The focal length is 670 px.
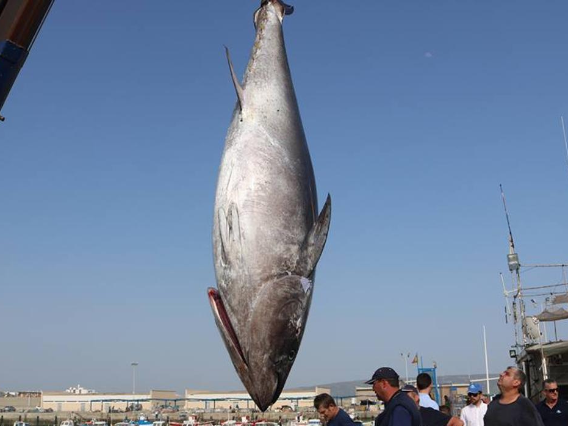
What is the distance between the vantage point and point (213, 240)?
3226mm

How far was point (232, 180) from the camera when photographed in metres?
3.27

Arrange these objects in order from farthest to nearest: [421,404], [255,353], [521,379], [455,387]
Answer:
[455,387], [421,404], [521,379], [255,353]

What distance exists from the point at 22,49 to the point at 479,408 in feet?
20.9

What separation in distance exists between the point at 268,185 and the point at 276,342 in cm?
75

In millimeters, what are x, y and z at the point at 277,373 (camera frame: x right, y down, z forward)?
(-27, 723, 3021)

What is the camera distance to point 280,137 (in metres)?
3.51

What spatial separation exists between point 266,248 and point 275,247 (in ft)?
0.13

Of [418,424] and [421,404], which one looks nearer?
[418,424]

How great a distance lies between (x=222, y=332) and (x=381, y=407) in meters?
70.8

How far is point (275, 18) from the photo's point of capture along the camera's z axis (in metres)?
4.13

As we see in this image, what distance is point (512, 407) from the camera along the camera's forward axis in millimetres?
4309

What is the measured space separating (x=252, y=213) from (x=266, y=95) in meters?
0.90

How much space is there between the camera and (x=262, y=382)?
2.99 m

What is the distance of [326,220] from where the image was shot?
10.5ft

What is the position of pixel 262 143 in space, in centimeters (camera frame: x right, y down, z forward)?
(-11, -35, 343)

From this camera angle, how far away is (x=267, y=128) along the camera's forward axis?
352cm

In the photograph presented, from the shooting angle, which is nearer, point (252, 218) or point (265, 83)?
point (252, 218)

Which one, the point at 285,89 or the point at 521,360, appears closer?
the point at 285,89

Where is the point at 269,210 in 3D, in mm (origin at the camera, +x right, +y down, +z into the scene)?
(-69, -10, 3152)

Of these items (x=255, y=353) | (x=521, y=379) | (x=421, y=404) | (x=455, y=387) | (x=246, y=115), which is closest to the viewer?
(x=255, y=353)

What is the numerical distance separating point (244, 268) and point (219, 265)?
17 centimetres

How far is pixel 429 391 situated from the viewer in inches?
252
